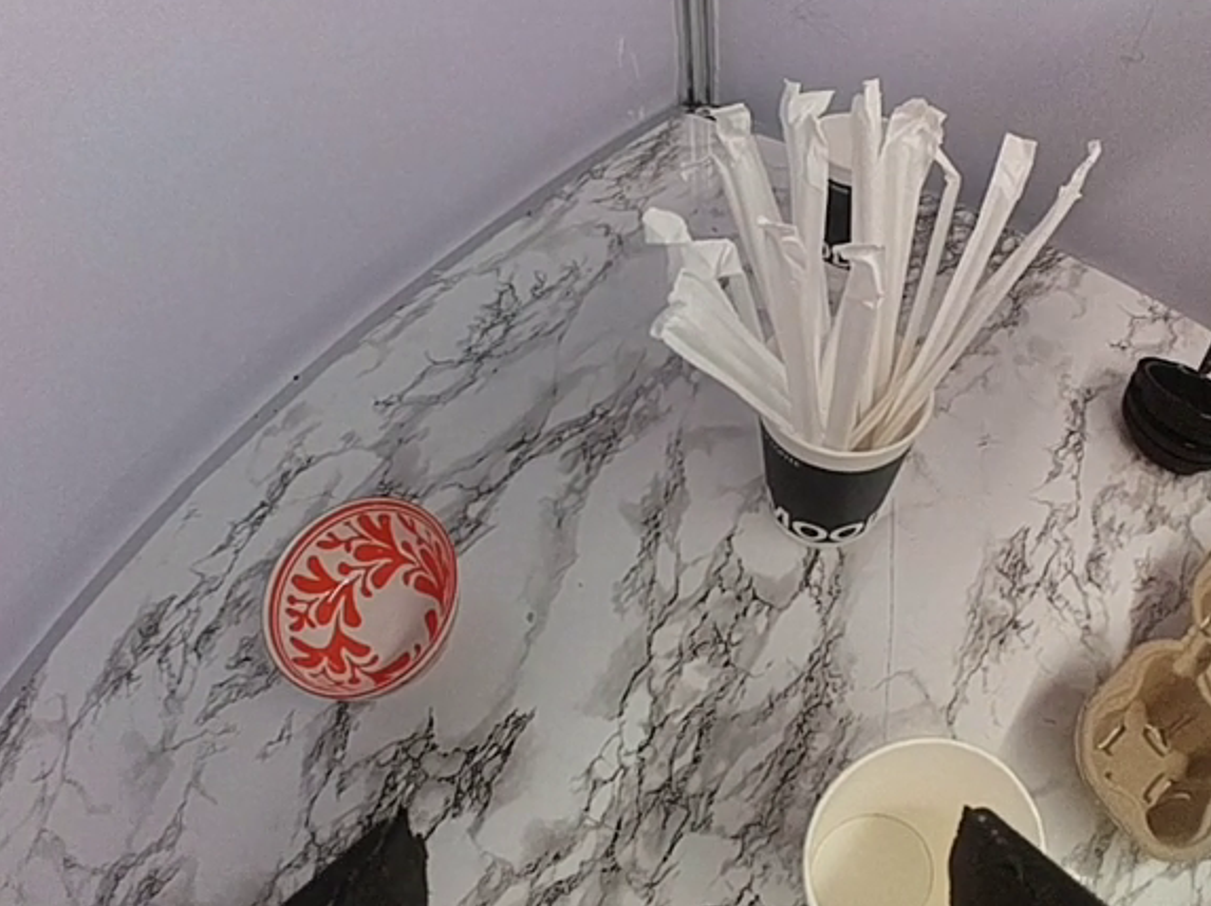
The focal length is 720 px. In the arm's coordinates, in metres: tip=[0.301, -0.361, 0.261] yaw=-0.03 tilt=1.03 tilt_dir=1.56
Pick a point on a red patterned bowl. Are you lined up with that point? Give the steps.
Red patterned bowl: at (358, 613)
Spot straight below the gripper: (708, 902)
Error right in the picture ≈ -0.196 m
Error up in the picture ≈ 0.149 m
Picture right, in the arm's axes = (cos(yaw), sin(yaw)) = (cos(-0.03), sin(-0.03)) = (1.000, -0.030)
Picture up, in the arm's axes = (-sin(yaw), cos(yaw)) = (0.030, 1.000)
Move = error right * picture right + error up * picture up = -0.196 * (1.000, -0.030) + 0.149 * (0.030, 1.000) = (-0.192, 0.155) m
New position = tip + move = (0.301, -0.361) + (-0.192, 0.155) = (0.109, -0.206) m
Distance to move = sqrt((-0.192)^2 + 0.155^2) = 0.247 m
Lined up (within 0.02 m)? 0.247 >= 0.02, so no
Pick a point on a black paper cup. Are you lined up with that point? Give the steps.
Black paper cup: at (827, 495)
Spot straight below the gripper: (708, 902)
Error right in the picture ≈ 0.065 m
Error up in the picture ≈ 0.183 m
Picture right, in the arm's axes = (cos(yaw), sin(yaw)) = (cos(-0.03), sin(-0.03)) = (1.000, -0.030)
Picture up, in the arm's axes = (-sin(yaw), cos(yaw)) = (0.030, 1.000)
Move = error right * picture right + error up * picture up = 0.065 * (1.000, -0.030) + 0.183 * (0.030, 1.000) = (0.070, 0.181) m
New position = tip + move = (0.301, -0.361) + (0.070, 0.181) = (0.371, -0.180) m
Distance to move = sqrt(0.070^2 + 0.181^2) = 0.194 m
Lined up (within 0.02 m)? 0.194 >= 0.02, so no
